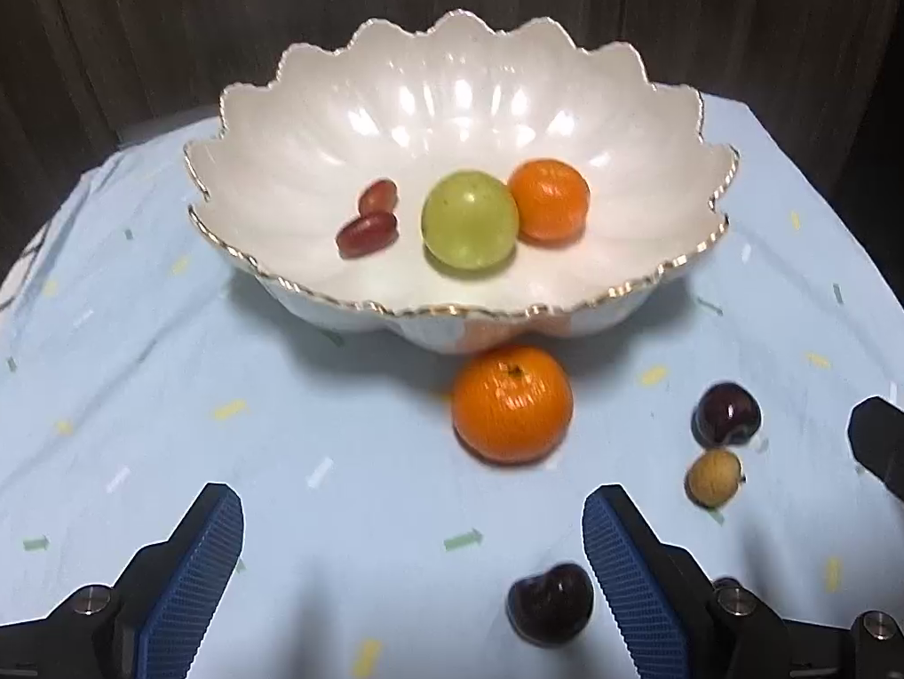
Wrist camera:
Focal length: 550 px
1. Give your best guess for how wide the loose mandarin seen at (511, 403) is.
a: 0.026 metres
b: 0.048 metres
b
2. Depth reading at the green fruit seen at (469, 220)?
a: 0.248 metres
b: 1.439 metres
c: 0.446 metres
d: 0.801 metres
a
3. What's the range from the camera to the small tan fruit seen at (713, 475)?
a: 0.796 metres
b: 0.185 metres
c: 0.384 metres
b
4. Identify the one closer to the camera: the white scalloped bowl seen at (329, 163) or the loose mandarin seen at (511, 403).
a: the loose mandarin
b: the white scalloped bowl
a
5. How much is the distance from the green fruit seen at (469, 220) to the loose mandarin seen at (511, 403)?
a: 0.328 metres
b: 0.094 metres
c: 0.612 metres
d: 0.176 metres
b
